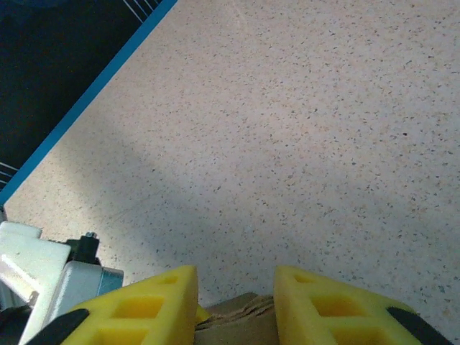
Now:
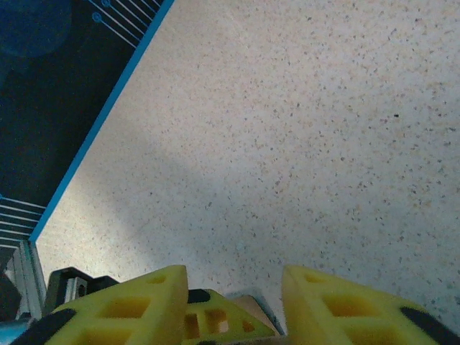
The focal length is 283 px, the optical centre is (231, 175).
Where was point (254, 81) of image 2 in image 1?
[274, 80]
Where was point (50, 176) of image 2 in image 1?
[29, 137]
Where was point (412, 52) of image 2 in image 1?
[423, 83]
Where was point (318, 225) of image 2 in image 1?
[326, 218]
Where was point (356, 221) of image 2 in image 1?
[361, 218]
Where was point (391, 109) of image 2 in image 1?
[400, 128]
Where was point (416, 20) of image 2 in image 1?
[429, 57]
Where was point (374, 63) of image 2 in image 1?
[390, 86]
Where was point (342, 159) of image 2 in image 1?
[353, 163]
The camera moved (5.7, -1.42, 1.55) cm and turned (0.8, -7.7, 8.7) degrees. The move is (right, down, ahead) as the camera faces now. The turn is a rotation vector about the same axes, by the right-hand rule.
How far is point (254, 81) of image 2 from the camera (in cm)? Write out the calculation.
Match in image 1: (274, 80)
Lens distortion: small
With the camera's turn undone = (274, 80) rotated by (-0.8, 7.7, -8.7) degrees = (298, 73)
Shift in x = 298 - 254 = 44 px
Pixels from centre = 298 - 231 = 67 px
Depth = (focal length * move right - pixels from centre * move ahead) / shift = (283 * 5.7 - 67 * 1.55) / 44 = (1613.1 - 103.85) / 44 = 1509.25 / 44 = 34.3 cm
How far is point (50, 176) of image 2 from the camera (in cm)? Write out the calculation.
Match in image 1: (29, 137)
Lens distortion: small
With the camera's turn undone = (29, 137) rotated by (-0.8, 7.7, -8.7) degrees = (79, 170)
Shift in x = 79 - 50 = 29 px
Pixels from centre = 79 - 231 = -152 px
Depth = (focal length * move right - pixels from centre * move ahead) / shift = (283 * 5.7 - (-152) * 1.55) / 29 = (1613.1 - (-235.6)) / 29 = 1848.7 / 29 = 63.7 cm
